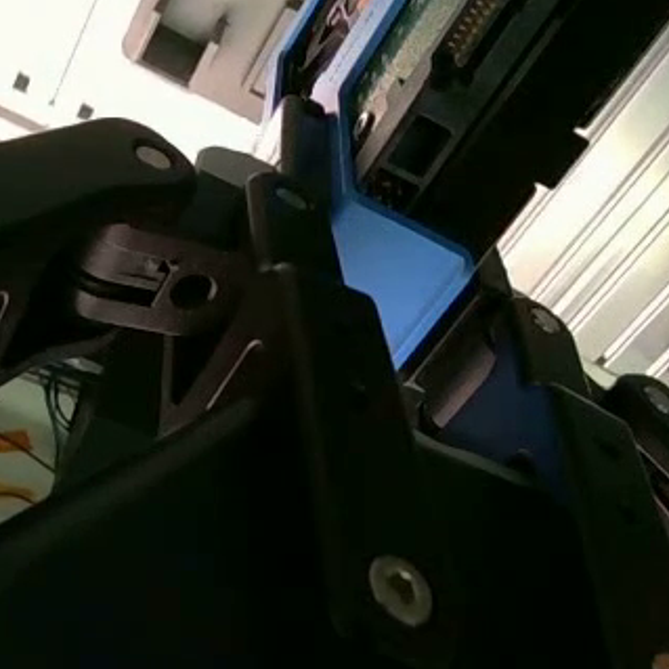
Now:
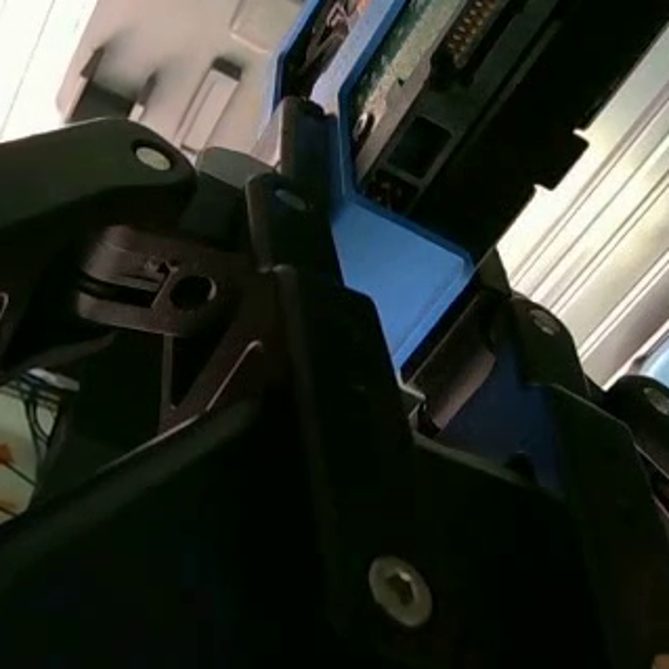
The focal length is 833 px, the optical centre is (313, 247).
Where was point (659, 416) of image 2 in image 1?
on the gripper
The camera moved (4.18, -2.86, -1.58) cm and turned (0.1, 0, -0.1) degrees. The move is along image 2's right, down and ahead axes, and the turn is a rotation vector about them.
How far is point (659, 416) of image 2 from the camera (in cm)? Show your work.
Match in image 1: it moves with the camera, so can't triangulate
Depth by eye ≈ 11.8 cm
